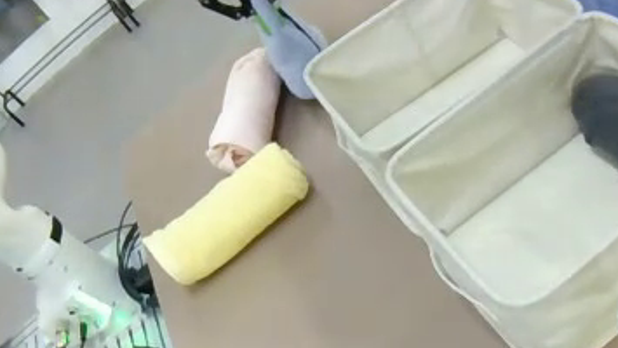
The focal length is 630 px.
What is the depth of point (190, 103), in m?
1.100
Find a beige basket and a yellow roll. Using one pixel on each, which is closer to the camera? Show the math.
Beige basket: pixel (535, 230), depth ≈ 63.5 cm
Yellow roll: pixel (199, 242), depth ≈ 77.9 cm
Comparison: 63.5 < 77.9
Closer to the camera: beige basket
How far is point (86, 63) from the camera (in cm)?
401.1
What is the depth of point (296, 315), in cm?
72.5
